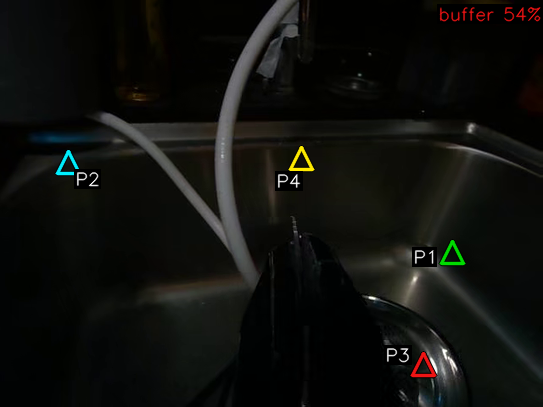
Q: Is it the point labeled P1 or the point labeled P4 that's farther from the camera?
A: the point labeled P1
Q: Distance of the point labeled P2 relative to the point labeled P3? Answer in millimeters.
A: about 365 mm
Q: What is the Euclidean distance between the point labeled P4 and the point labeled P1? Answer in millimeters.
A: about 241 mm
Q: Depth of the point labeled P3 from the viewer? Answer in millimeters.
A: about 308 mm
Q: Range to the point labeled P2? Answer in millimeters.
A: about 298 mm
